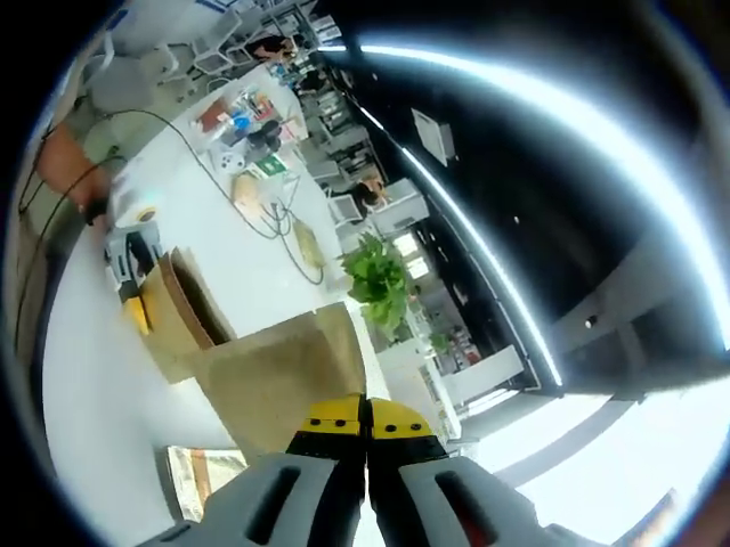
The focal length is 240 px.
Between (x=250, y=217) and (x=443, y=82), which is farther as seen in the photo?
(x=443, y=82)

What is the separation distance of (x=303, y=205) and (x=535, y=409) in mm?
4589

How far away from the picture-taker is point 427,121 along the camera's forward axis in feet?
10.504

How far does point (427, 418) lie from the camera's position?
1028 millimetres

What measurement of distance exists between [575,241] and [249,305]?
2872mm

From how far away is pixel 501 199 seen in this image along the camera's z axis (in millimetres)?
2974

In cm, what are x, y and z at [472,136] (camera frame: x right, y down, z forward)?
(133.6, -197.9, 270.2)

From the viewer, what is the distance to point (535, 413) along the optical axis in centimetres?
297.5

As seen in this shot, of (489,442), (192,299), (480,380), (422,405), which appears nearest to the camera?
(192,299)

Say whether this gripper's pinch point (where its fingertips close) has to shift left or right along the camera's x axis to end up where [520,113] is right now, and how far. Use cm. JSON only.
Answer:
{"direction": "right", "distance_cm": 145.9}

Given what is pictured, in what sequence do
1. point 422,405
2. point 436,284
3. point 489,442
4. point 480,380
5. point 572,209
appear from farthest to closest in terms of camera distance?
point 436,284
point 480,380
point 489,442
point 572,209
point 422,405

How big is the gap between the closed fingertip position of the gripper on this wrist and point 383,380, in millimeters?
1056

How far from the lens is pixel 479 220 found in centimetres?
390.1

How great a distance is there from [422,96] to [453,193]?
192.9cm

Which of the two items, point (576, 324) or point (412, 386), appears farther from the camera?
point (576, 324)

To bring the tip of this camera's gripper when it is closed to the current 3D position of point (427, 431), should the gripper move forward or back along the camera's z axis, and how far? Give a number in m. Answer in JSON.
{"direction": "back", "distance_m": 0.054}

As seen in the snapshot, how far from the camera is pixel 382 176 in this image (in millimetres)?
5916

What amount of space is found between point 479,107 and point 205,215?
10.142 ft

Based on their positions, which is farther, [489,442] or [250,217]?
[489,442]

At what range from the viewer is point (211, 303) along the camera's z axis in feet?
0.626

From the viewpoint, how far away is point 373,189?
336.2cm

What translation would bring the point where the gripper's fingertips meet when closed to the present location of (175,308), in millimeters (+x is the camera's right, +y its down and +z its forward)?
(-211, -28, 53)

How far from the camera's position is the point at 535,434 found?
2216 mm

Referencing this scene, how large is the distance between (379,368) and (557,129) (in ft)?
7.910

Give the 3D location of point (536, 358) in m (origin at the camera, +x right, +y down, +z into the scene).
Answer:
(3.292, 1.586, 3.974)

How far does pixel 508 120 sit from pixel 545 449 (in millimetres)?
3566

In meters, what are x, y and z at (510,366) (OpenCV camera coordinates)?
(2.972, 1.884, 4.508)
